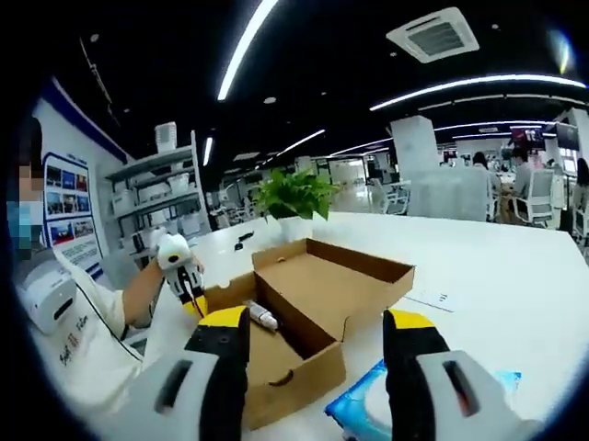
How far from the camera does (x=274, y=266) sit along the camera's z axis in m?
0.431

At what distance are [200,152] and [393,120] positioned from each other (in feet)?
17.605

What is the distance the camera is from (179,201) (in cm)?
235.3

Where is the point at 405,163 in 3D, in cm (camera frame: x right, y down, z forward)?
(273.1, -177.7, 490.1)

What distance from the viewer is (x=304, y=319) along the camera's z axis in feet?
0.816

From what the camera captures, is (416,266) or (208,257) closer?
(416,266)

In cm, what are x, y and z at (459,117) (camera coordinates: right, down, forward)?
(419.2, -302.9, 358.4)

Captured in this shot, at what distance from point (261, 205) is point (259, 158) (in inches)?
190.27

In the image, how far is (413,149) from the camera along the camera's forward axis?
4626 millimetres

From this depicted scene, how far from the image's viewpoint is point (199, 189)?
214.1 centimetres

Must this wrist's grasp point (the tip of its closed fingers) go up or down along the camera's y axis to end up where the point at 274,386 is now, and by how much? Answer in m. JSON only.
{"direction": "down", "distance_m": 0.103}

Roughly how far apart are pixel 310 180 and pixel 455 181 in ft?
2.404

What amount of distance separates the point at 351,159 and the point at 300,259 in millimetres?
5191

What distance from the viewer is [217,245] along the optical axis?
1134mm

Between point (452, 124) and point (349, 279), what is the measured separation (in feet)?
19.735

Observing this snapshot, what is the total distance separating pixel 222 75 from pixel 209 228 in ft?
7.025

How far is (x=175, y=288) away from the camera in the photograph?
0.313m

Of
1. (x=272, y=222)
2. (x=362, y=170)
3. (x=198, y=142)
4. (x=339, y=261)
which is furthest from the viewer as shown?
(x=362, y=170)

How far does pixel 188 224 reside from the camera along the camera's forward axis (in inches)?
86.38

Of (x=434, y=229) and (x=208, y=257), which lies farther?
(x=208, y=257)

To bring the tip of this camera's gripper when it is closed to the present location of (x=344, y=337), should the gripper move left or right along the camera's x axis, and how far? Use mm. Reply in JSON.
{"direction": "right", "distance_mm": 26}

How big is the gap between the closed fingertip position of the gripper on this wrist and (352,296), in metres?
0.161

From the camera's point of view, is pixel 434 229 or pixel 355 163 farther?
pixel 355 163

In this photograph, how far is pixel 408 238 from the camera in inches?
26.01

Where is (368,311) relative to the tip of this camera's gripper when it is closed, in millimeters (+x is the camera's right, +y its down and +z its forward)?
(55, 43, 70)

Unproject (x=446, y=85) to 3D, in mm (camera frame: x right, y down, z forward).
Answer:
(2510, -2560, 2183)

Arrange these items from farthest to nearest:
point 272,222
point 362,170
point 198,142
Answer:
1. point 362,170
2. point 198,142
3. point 272,222
